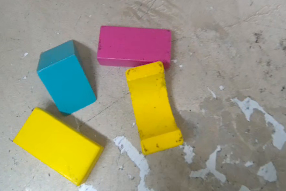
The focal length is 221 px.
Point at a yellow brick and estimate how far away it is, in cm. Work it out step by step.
Location: (58, 144)
Edges: (24, 124), (93, 168)
Size in the image = √((93 − 24)² + (168 − 124)²) = 82 px
True size ≈ 5.9 cm
Distance from the camera = focal length × true size ÷ size in the image = 221 × 5.9 ÷ 82 = 15.9 cm
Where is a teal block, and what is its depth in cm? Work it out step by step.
Location: (64, 77)
Edges: (46, 87), (83, 71)
Size in the image = √((83 − 46)² + (87 − 71)²) = 40 px
True size ≈ 3.0 cm
Distance from the camera = focal length × true size ÷ size in the image = 221 × 3.0 ÷ 40 = 16.6 cm
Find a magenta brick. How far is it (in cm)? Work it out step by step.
Location: (133, 45)
Edges: (97, 45), (171, 49)
Size in the image = √((171 − 97)² + (49 − 45)²) = 74 px
True size ≈ 6.0 cm
Distance from the camera = focal length × true size ÷ size in the image = 221 × 6.0 ÷ 74 = 17.9 cm
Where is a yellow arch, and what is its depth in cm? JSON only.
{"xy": [153, 107], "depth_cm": 17.1}
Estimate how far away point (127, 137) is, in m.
0.176
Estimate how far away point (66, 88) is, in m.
0.170
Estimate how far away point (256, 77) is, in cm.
19.2
